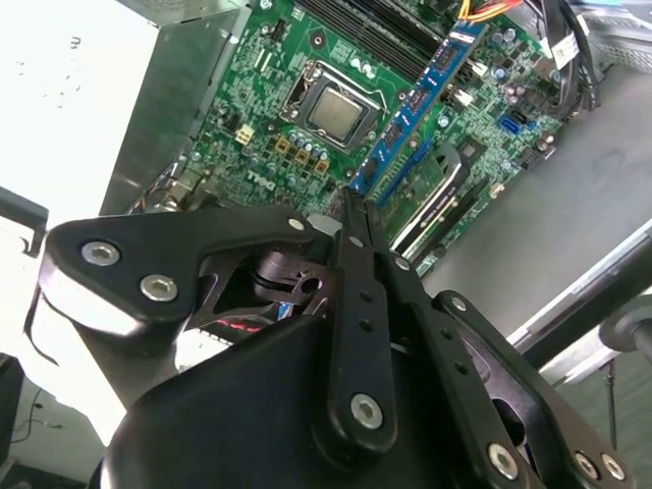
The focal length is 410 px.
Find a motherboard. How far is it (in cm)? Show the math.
Pixel: (322, 73)
Opposite edges: (222, 78), (534, 165)
Apparent size = √((534 − 222)² + (165 − 78)²) = 324 px
Real size ≈ 25.7 cm
Depth = focal length × real size / apparent size = 410 × 25.7 / 324 = 32.5 cm
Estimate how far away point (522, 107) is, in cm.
30.5
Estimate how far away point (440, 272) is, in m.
0.380
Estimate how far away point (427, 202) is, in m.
0.278
